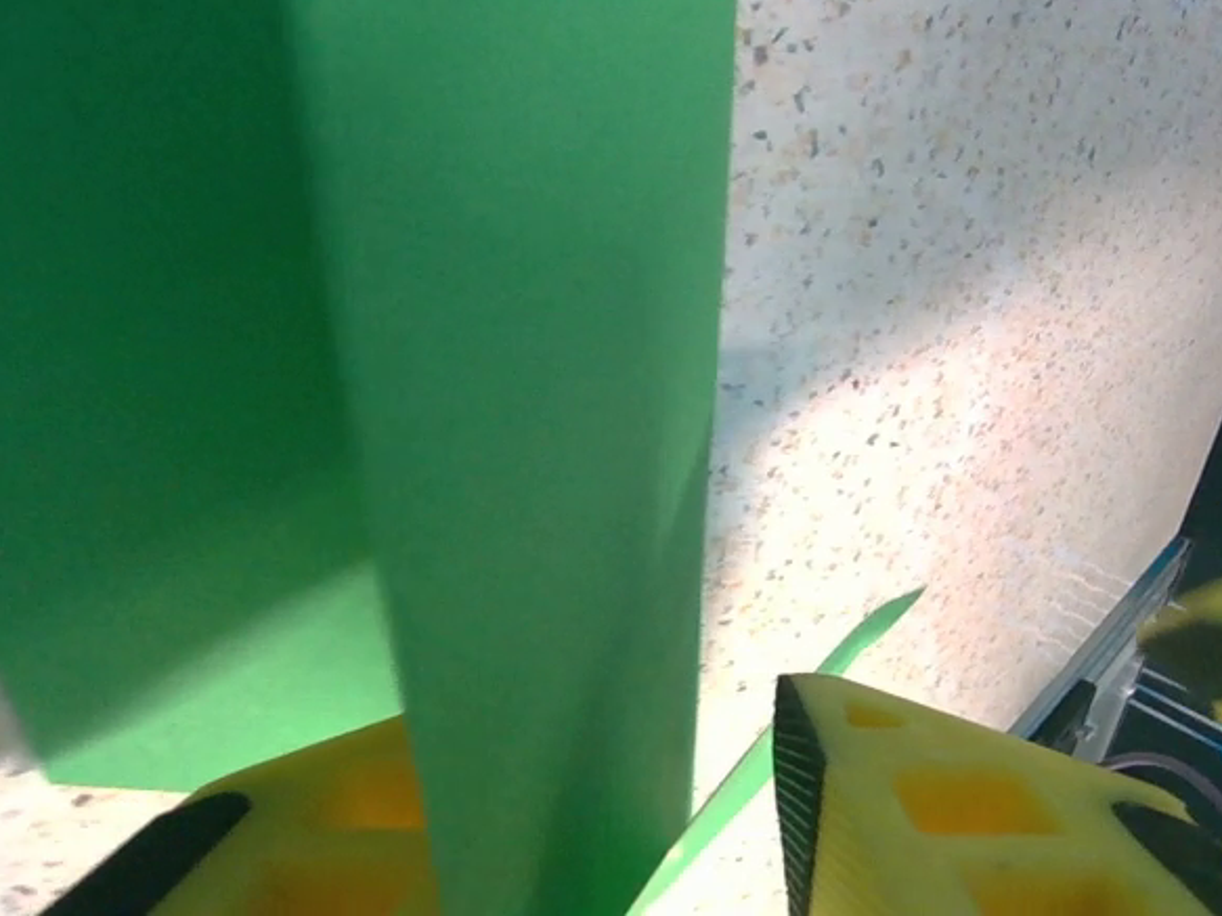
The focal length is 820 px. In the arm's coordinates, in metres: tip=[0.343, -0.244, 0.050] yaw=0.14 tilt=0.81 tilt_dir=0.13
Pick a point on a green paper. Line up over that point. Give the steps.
Green paper: at (575, 66)
Going straight down, the gripper lands at: (482, 563)
Gap right in the picture: about 0.009 m
Gap up in the picture: about 0.066 m
Picture right, in the arm's axes = (cos(yaw), sin(yaw)) = (cos(0.14), sin(0.14)) = (0.990, 0.140)
Picture up, in the arm's axes = (-sin(yaw), cos(yaw)) = (-0.140, 0.990)
Move = gap right * picture right + gap up * picture up = 0.009 * (0.990, 0.140) + 0.066 * (-0.140, 0.990) = (0.000, 0.067) m
Goal = tip + move = (0.343, -0.244) + (0.000, 0.067) = (0.343, -0.177) m
Distance to move = sqrt(0.000^2 + 0.067^2) = 0.067 m
Lined up before moving (within 0.02 m)? 0.067 >= 0.02, so no
